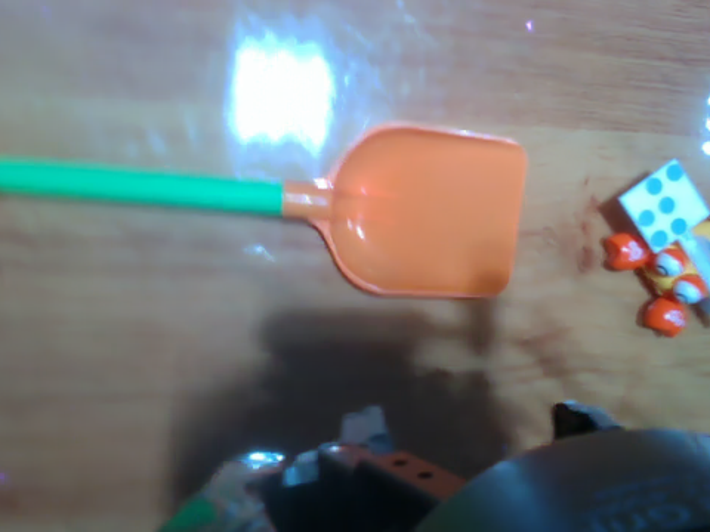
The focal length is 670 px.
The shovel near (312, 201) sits thirty-eight centimetres from the camera.
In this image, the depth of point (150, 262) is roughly forty-one centimetres.
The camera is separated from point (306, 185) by thirty-nine centimetres.
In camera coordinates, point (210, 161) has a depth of forty-one centimetres.
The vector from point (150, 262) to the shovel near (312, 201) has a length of eleven centimetres.
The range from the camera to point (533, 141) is forty-two centimetres.
